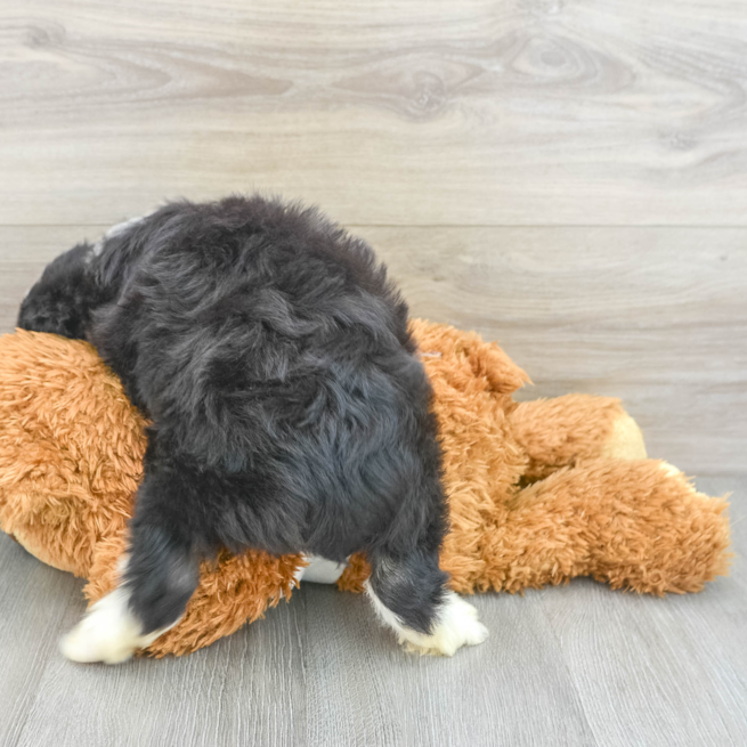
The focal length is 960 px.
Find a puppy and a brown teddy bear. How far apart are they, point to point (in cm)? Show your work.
Puppy: at (261, 412), depth ≈ 49.4 cm
Brown teddy bear: at (492, 486), depth ≈ 62.2 cm
Difference across the image ≈ 15.7 cm
Depth difference = 62.2 - 49.4 = 12.8 cm
Total distance = sqrt(difference across the image^2 + depth difference^2) = sqrt(15.7^2 + 12.8^2) = 20.3 cm
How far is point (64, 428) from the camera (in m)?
0.57
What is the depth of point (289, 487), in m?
0.49
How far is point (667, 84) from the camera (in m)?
0.66
